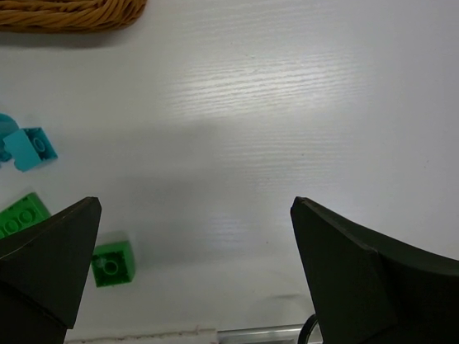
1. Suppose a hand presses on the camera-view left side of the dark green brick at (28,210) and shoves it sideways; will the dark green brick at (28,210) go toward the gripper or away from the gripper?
toward the gripper
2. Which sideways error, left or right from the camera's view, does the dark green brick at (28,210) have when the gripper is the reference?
left
